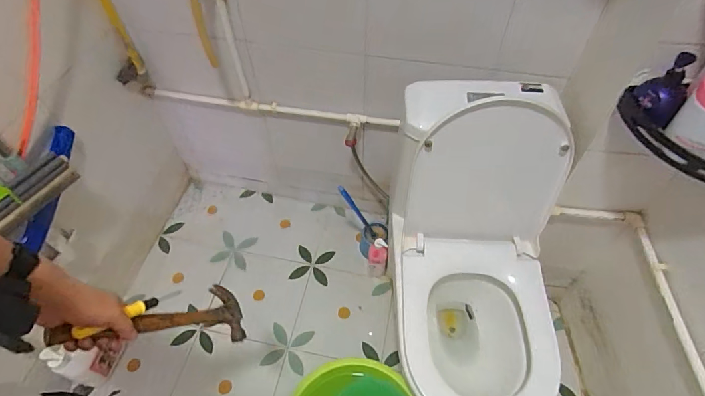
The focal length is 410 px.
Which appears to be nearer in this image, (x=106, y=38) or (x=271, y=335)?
(x=106, y=38)

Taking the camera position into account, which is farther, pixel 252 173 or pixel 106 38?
pixel 252 173

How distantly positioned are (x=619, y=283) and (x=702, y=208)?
0.397 metres

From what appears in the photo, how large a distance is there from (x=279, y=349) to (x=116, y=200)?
672 mm

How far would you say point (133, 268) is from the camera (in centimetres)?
132.9

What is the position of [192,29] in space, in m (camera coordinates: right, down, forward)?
(-0.416, -0.438, 1.055)

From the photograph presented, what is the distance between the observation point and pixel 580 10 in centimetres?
84.4

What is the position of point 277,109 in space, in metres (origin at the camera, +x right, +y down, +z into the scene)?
(-0.228, -0.268, 1.236)

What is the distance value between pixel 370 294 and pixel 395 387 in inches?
17.71

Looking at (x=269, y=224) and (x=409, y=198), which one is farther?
(x=269, y=224)

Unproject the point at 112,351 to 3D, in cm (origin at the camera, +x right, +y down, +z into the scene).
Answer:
(-68.7, 44.1, 116.3)

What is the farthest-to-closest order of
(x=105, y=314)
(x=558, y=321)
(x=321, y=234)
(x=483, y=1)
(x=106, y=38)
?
(x=321, y=234), (x=558, y=321), (x=106, y=38), (x=483, y=1), (x=105, y=314)

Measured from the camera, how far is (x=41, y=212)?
0.868 metres

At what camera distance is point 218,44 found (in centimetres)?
109.1

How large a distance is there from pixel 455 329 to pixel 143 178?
1.105 meters

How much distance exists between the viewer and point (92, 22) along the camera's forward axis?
39.06 inches

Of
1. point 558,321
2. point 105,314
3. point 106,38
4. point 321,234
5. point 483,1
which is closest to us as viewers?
point 105,314

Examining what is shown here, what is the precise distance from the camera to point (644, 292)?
104.2 cm

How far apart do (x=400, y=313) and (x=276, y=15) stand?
2.701 feet

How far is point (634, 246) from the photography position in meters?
1.028

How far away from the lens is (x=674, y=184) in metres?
0.821

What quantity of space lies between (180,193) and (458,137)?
1.205 metres

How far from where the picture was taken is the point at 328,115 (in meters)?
1.177
